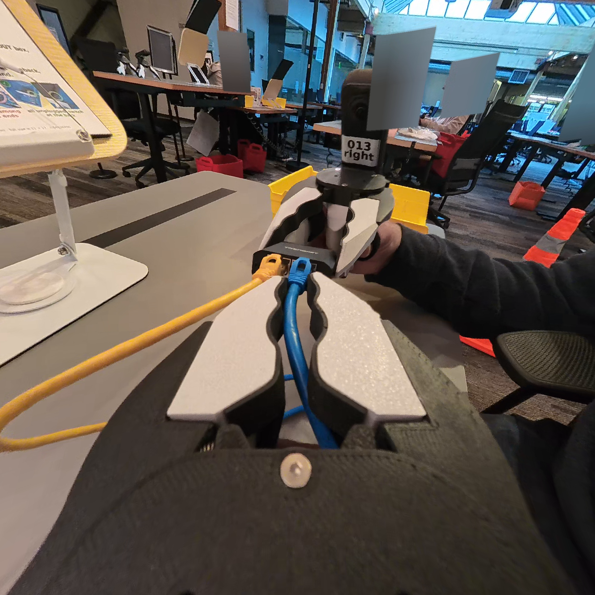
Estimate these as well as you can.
In this photo, of the point at column 75, row 391 and the point at column 257, row 504, the one closer to the camera is the point at column 257, row 504.
In this photo, of the point at column 312, row 32 and the tilted sign board near column 48, row 106, the one closer to the camera is the tilted sign board near column 48, row 106.
In this photo, of the office chair near column 544, row 363 and the point at column 261, row 290, the one closer to the camera is the point at column 261, row 290.
In this photo, of the point at column 364, row 230 and the point at column 558, row 21, the one closer to the camera is the point at column 364, row 230.
The range from the camera to the point at column 582, row 319 is 28.1 cm.
